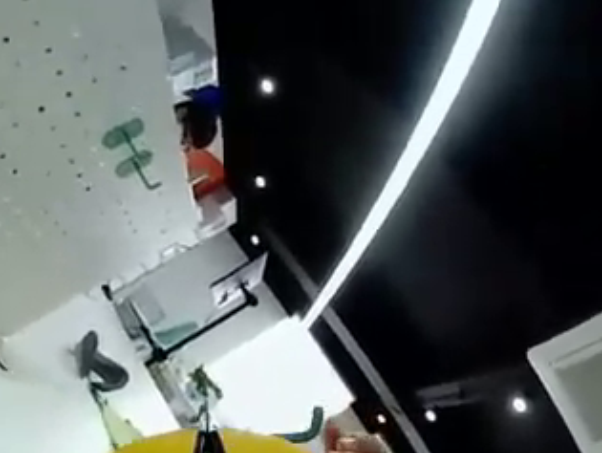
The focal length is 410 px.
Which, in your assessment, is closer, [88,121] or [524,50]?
[88,121]

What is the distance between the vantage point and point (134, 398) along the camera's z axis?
119.6 cm

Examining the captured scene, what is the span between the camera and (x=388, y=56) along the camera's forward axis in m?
2.515

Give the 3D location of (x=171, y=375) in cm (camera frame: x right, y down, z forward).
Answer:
(-105.7, 127.0, 312.4)

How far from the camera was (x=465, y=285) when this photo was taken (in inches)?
121.20

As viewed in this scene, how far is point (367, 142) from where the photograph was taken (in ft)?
10.392

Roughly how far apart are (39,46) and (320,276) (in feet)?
16.358

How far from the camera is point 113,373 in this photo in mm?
885

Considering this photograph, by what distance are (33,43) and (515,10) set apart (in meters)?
2.162

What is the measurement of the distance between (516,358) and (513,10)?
99.72 inches

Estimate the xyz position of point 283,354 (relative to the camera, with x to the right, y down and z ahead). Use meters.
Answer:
(-0.208, 1.896, 5.827)

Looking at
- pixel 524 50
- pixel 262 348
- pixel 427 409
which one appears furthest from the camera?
pixel 262 348

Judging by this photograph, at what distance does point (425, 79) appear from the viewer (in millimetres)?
2405

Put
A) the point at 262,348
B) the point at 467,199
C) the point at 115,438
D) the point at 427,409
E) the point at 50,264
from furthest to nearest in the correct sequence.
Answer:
the point at 262,348, the point at 427,409, the point at 467,199, the point at 115,438, the point at 50,264

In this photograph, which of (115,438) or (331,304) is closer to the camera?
(115,438)

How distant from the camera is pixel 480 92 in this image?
2117mm

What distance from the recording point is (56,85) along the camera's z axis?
26.5 centimetres

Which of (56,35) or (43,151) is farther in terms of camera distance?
(43,151)

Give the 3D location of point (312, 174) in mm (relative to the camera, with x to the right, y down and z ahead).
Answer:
(123, -514, 4051)

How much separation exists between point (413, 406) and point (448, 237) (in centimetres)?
273.8

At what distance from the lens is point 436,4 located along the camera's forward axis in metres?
2.007

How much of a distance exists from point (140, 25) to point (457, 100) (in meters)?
1.894

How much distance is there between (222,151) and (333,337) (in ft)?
9.864
